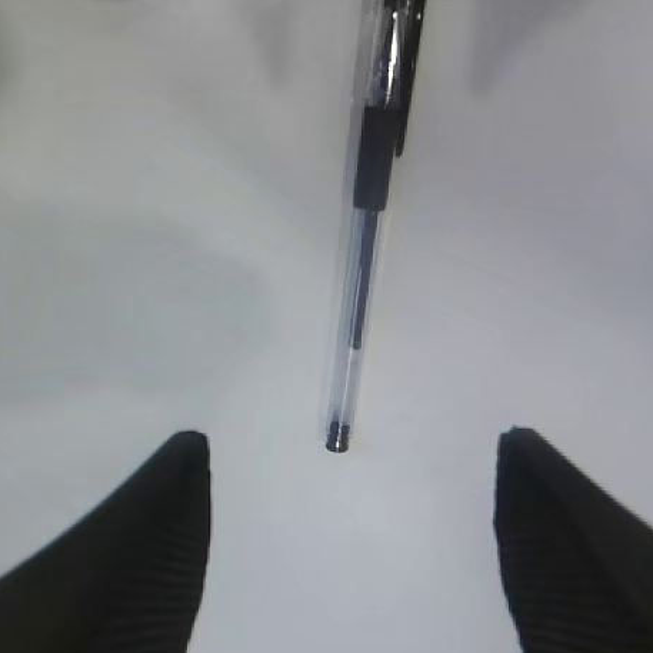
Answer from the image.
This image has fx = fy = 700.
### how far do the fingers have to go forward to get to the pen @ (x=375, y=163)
Looks like 4.1 inches.

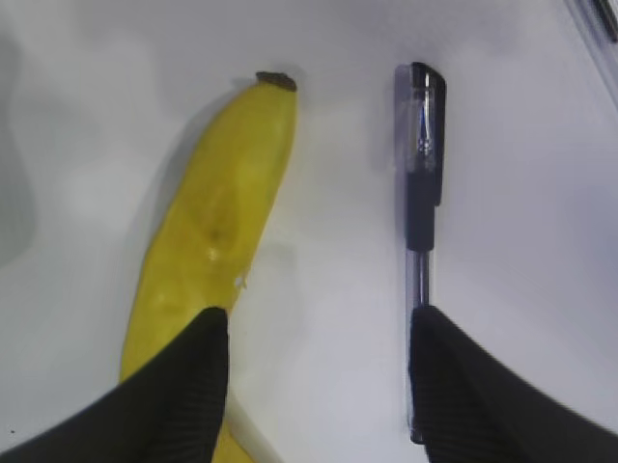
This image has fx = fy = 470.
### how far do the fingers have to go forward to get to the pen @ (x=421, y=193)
Looks like 2.5 inches.

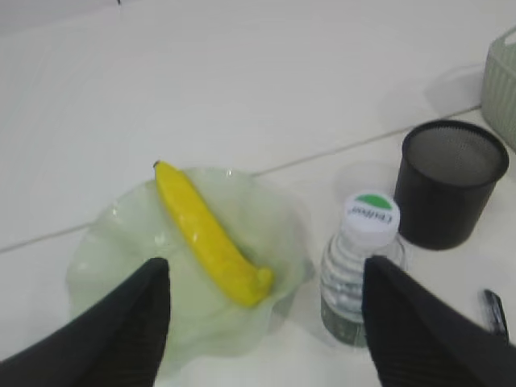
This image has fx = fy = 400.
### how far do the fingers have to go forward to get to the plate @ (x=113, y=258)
Looks like 9.4 inches.

